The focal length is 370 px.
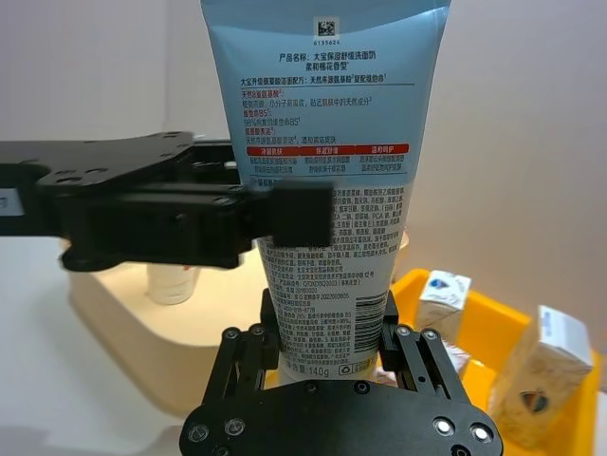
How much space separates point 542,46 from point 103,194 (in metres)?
0.417

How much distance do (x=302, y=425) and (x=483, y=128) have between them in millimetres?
393

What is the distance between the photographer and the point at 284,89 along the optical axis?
106 millimetres

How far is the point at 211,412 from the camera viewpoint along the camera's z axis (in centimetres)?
11.3

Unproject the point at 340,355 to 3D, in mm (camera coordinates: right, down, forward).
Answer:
(14, 51, 150)

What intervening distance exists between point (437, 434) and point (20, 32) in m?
0.792

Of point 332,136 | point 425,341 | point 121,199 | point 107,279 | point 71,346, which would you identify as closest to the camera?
point 121,199

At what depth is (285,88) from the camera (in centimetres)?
10.6

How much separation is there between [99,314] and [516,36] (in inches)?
18.71

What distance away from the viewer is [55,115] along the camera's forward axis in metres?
0.679

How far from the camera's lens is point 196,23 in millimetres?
692

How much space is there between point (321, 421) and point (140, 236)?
0.074 metres

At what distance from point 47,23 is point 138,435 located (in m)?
0.676

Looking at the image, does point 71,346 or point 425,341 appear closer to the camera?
point 425,341

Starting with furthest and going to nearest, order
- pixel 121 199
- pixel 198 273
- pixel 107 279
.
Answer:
1. pixel 198 273
2. pixel 107 279
3. pixel 121 199

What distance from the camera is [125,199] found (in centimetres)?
9.3

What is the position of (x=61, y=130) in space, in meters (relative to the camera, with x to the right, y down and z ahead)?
(-0.460, -0.184, 0.696)

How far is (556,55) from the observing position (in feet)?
1.150

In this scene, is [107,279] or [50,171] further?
[107,279]

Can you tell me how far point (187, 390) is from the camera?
0.894ft

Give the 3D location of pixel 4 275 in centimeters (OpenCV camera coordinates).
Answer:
(-32.7, 5.1, 40.2)

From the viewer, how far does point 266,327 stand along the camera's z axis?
6.05 inches
